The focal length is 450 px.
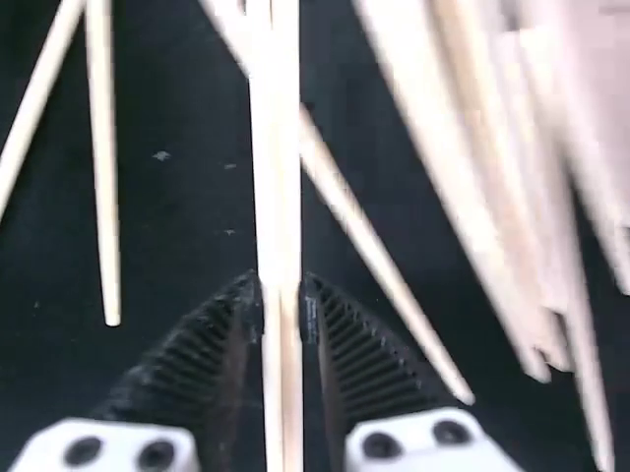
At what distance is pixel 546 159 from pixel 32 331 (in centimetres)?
20.4

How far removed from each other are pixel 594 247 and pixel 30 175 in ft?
0.692

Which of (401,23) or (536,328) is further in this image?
(536,328)

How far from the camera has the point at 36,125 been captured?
0.154 m

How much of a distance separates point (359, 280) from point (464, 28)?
0.096 m

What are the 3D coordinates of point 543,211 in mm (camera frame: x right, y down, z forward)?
(88, -7, 169)

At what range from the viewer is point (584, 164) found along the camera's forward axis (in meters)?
0.165

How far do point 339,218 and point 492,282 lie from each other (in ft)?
0.217

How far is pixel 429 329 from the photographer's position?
0.179 metres

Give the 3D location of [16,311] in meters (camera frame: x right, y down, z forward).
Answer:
(-0.111, 0.031, 0.170)

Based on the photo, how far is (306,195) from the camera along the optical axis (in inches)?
6.44

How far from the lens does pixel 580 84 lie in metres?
0.157

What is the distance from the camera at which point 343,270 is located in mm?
172

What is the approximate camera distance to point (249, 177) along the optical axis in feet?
0.529

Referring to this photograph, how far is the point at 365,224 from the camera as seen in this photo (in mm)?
168

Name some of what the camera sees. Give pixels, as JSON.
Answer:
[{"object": "wooden chopstick", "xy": [281, 149]}]
